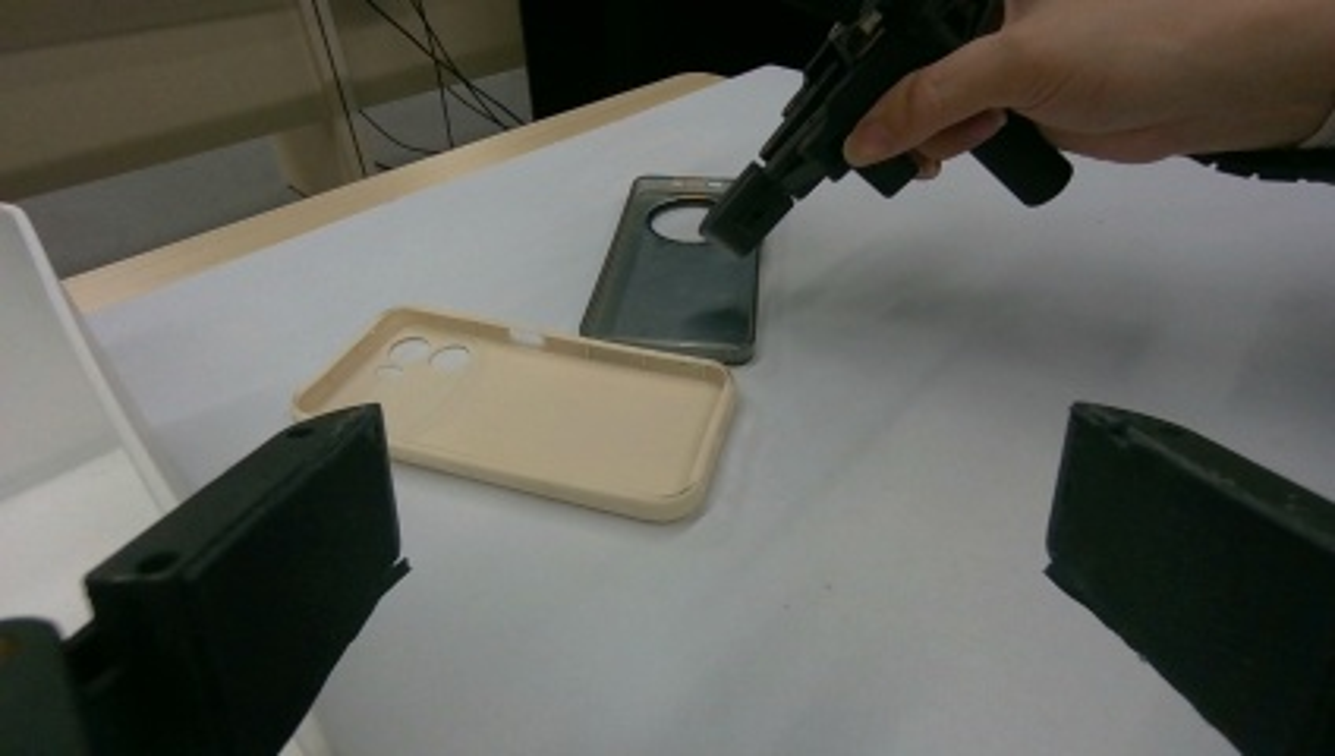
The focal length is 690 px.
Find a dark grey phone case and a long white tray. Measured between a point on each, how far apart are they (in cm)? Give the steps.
Dark grey phone case: pixel (675, 291), depth: about 34.9 cm
Long white tray: pixel (48, 363), depth: about 23.3 cm
Difference across the image: about 22.0 cm
Depth difference = 34.9 - 23.3 = 11.6 cm
Total distance = sqrt(difference across the image^2 + depth difference^2) = sqrt(22.0^2 + 11.6^2) = 24.9 cm
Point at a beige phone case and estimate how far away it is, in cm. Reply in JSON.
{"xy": [527, 411], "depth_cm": 28.1}
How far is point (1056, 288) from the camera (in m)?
0.36
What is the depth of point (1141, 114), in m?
0.23
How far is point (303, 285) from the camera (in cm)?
36.1
